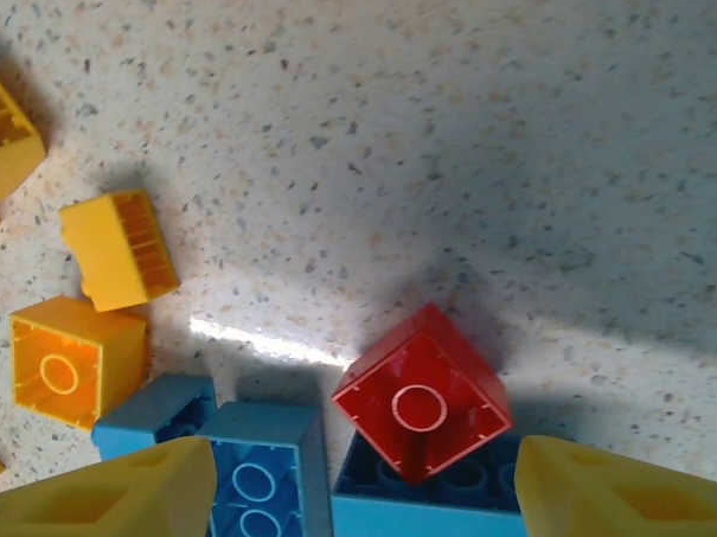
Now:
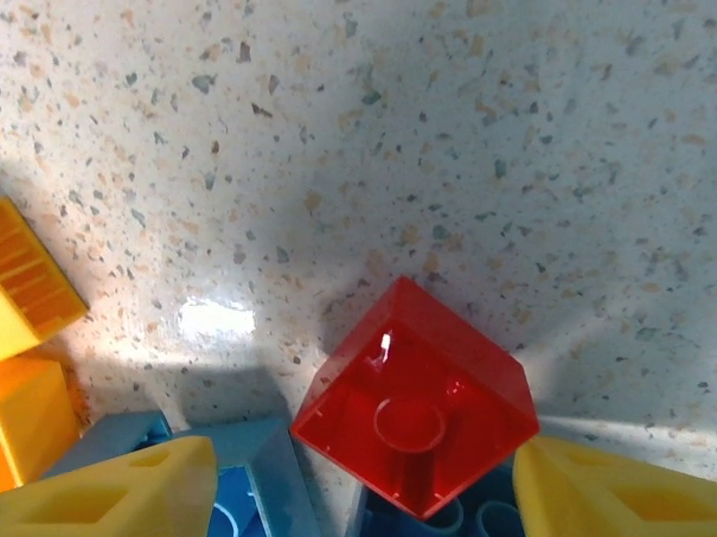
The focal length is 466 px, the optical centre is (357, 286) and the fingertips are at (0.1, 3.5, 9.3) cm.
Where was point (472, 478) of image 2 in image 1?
[456, 456]
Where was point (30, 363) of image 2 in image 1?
[123, 318]
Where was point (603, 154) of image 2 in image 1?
[585, 245]
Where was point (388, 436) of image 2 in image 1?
[401, 417]
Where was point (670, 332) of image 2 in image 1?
[615, 381]
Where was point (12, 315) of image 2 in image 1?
[135, 276]
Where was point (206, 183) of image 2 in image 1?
[301, 209]
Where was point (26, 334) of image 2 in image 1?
[140, 292]
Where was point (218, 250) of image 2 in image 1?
[295, 260]
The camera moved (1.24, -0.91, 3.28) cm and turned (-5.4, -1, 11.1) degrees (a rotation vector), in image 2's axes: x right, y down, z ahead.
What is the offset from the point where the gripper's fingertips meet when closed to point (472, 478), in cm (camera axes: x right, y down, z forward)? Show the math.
Match in image 1: (456, 456)
Lens distortion: small
With the camera's turn undone = (456, 456) rotated by (5.4, 1, -11.1) degrees = (488, 386)
Disparity in y = 386 − 478 = -92 px
Pixels from centre = 386 − 286 = 100 px
Depth = (focal length × move down − pixels from centre × move ahead) ÷ disparity = (466 × (-0.91) − 100 × 3.28) ÷ (-92) = (-424.06 − 328) ÷ (-92) = -752.06 ÷ (-92) = 8.2 cm
Right of the camera = (x − centre x) × depth ÷ focal length = (472 − 357) × 8.2 ÷ 466 = 2.0 cm
Down from the camera = (y − centre y) × depth ÷ focal length = (478 − 286) × 8.2 ÷ 466 = 3.4 cm
Offset = (right, down, depth) − fingertips = (2.0, 3.4, 8.2) − (0.1, 3.5, 9.3) = (1.9, -0.1, -1.1) cm
Between the fingers? yes
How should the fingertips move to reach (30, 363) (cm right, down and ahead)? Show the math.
Match in image 1: (123, 318)
Lens distortion: small
With the camera's turn undone = (123, 318) rotated by (5.4, 1, -11.1) degrees = (141, 317)
Disparity in x = 141 − 30 = 111 px
Pixels from centre = 141 − 357 = -216 px
Depth = (focal length × move right − pixels from centre × move ahead) ÷ disparity = (466 × 1.24 − (-216) × 3.28) ÷ 111 = (577.84 − (-708.48)) ÷ 111 = 1286.32 ÷ 111 = 11.6 cm
Right of the camera ≈ -8.3 cm
Down from the camera ≈ 1.9 cm
Offset = (right, down, depth) − fingertips = (-8.3, 1.9, 11.6) − (0.1, 3.5, 9.3) = (-8.4, -1.6, 2.3) cm
Between the fingers? no
